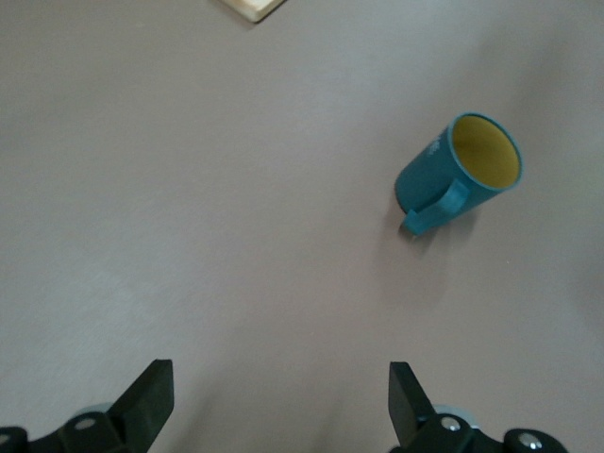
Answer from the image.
Say the depth of the handle.
1) 221 millimetres
2) 313 millimetres
3) 443 millimetres
2
What does the small dark teal cup measure across?
1) 154 millimetres
2) 33 millimetres
3) 330 millimetres
4) 72 millimetres
4
What depth does the camera see the small dark teal cup at?
1) 253 millimetres
2) 366 millimetres
3) 121 millimetres
4) 175 millimetres
2
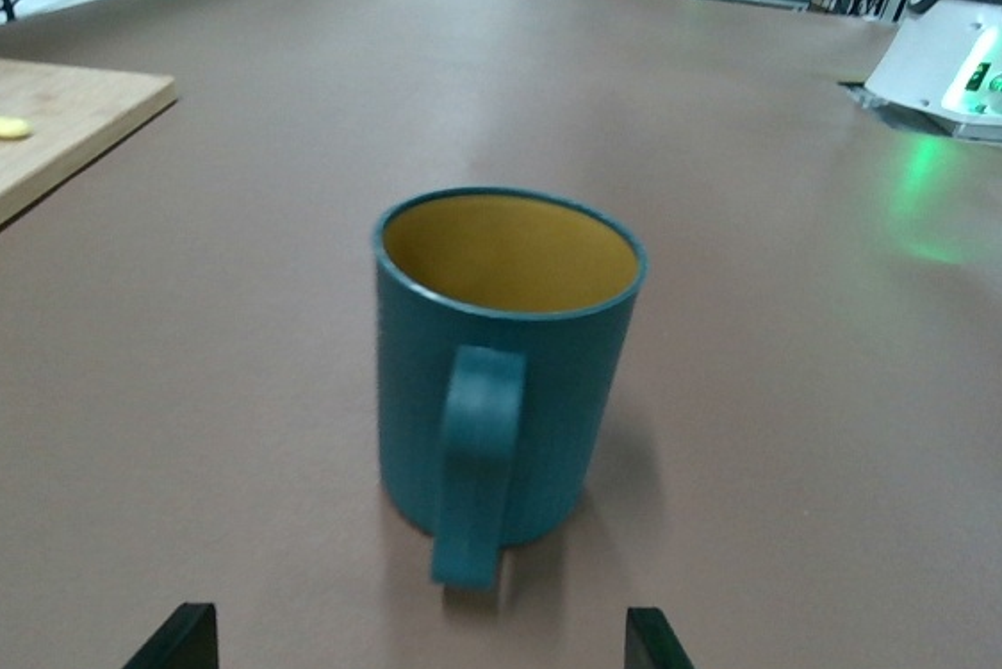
Say the depth of the handle @ (487,380).
1) 167 millimetres
2) 315 millimetres
1
What does the handle @ (487,380) measure across?
16 millimetres
What depth does the camera see the small dark teal cup at?
1) 1859 millimetres
2) 947 millimetres
3) 246 millimetres
4) 483 millimetres
3
